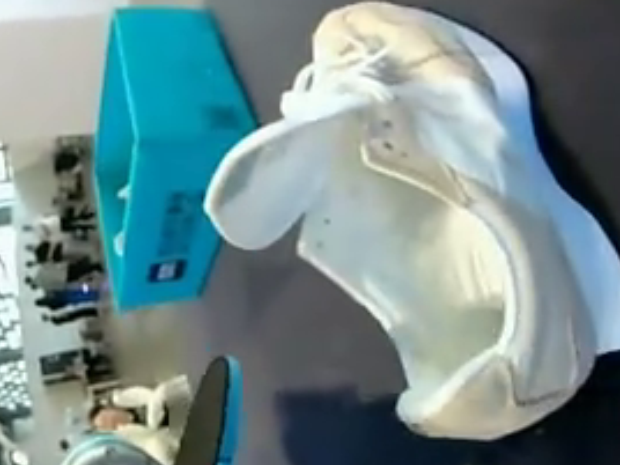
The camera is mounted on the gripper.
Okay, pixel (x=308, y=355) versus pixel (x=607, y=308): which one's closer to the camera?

Pixel (x=607, y=308).

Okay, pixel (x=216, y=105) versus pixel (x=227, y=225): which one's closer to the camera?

Pixel (x=227, y=225).

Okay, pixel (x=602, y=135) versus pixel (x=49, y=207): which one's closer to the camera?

Pixel (x=602, y=135).

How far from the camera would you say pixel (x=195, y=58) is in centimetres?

58.9 cm.

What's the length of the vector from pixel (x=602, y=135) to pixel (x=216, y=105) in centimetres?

42.9 cm.

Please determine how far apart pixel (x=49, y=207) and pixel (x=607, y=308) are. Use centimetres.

786.5 cm.

